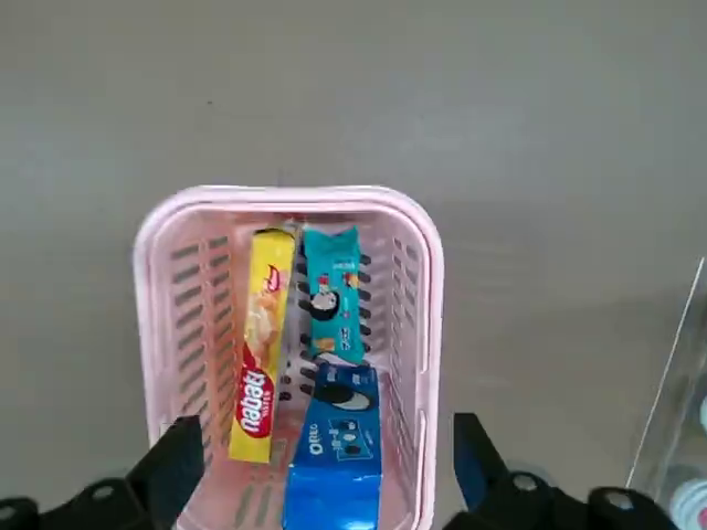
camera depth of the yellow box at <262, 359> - 34.2 cm.
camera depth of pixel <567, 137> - 40.3 cm.
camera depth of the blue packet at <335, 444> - 30.2 cm.
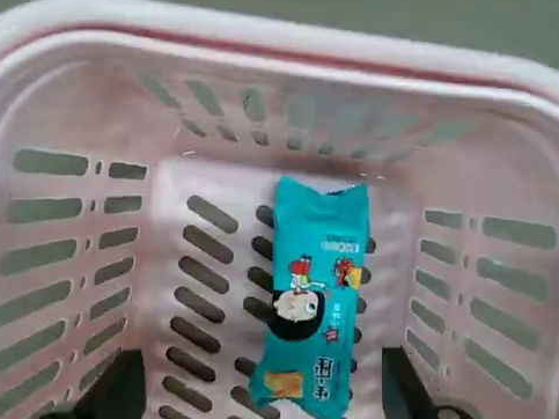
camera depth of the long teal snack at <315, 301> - 23.2 cm.
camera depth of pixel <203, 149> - 25.7 cm.
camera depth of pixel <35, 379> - 17.1 cm.
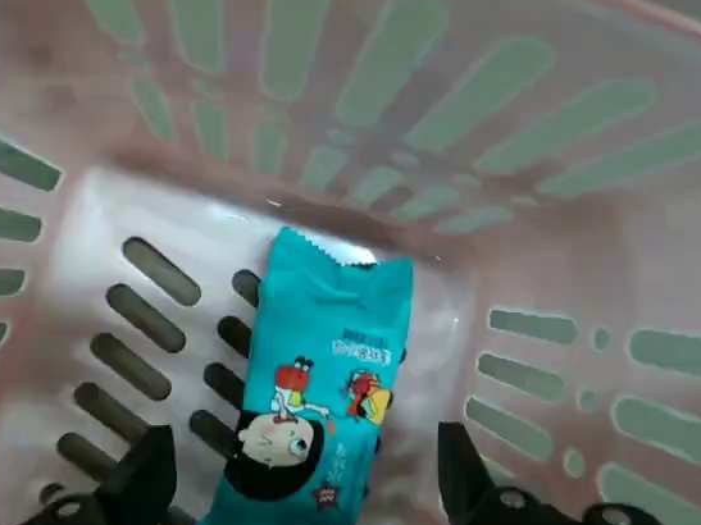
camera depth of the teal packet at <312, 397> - 15.2 cm.
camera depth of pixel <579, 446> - 12.3 cm.
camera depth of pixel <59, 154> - 15.1 cm.
